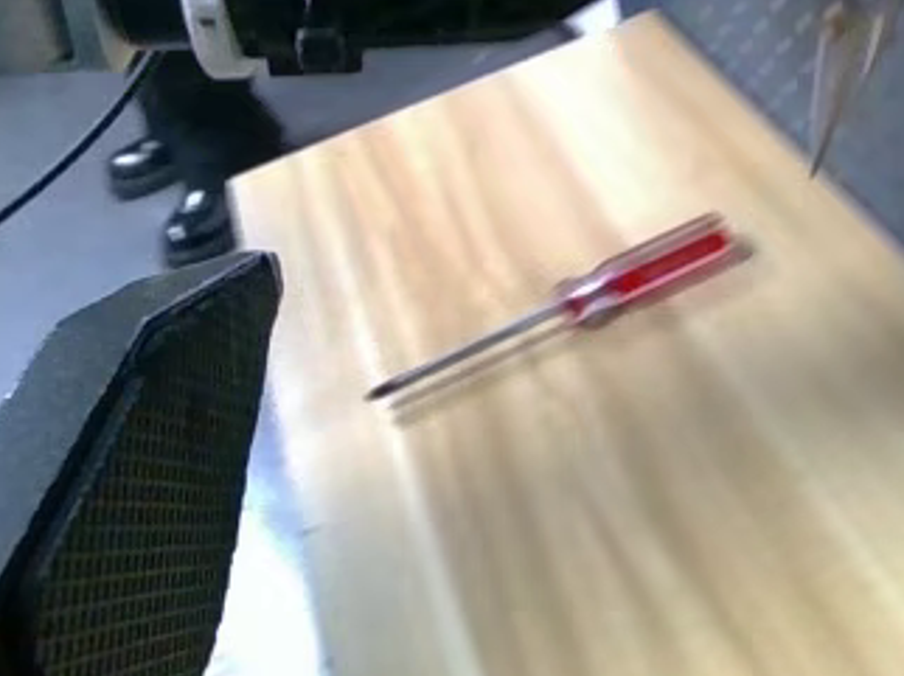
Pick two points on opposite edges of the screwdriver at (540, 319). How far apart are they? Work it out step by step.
True span ≈ 18.3 cm
Edges: (368, 397), (731, 233)
Span in pixels = √((731 − 368)² + (397 − 233)²) = 398 px
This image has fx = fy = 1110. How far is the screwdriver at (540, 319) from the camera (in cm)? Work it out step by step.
Distance from the camera = focal length × true span ÷ span in pixels = 1110 × 18.3 ÷ 398 = 51.0 cm
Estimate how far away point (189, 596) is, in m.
0.08
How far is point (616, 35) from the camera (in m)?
0.70
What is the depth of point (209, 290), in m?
0.09
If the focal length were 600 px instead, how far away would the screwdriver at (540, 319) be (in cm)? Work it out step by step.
Distance from the camera = focal length × true span ÷ span in pixels = 600 × 18.3 ÷ 398 = 27.6 cm
